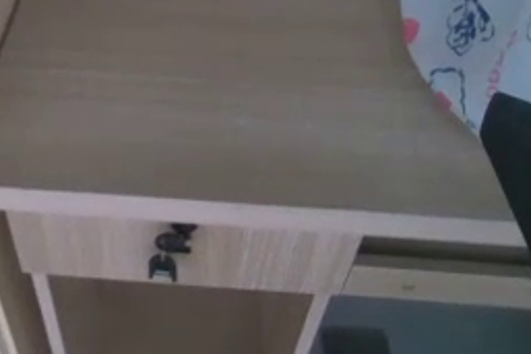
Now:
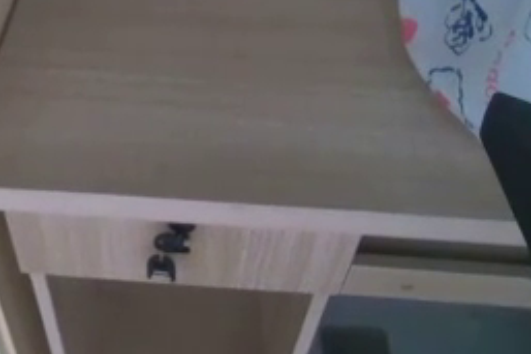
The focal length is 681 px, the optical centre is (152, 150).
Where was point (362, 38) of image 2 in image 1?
[364, 38]
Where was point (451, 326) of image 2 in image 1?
[451, 327]
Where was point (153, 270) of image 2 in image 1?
[155, 270]
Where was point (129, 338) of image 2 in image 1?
[129, 338]
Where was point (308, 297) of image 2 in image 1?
[310, 297]
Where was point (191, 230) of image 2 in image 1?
[192, 230]
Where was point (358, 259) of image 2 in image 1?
[359, 260]
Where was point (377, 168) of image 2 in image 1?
[378, 169]
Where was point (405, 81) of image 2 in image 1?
[407, 82]
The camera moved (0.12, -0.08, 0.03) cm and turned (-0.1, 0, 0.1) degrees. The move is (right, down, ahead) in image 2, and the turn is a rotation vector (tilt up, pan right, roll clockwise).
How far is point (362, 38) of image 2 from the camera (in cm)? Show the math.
Same point in image 1: (364, 38)
Lens distortion: small
With the camera's turn undone = (364, 38) rotated by (0.1, 0, -0.1) degrees = (364, 36)
Shift in x = 364 - 362 = 2 px, too small to triangulate
Depth ~ 58.0 cm
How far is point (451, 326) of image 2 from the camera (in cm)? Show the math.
Same point in image 1: (451, 327)
Lens distortion: small
With the camera's turn undone = (451, 327) rotated by (0.1, 0, -0.1) degrees = (451, 325)
Shift in y = 325 - 326 = -1 px, too small to triangulate
Depth ~ 105.8 cm
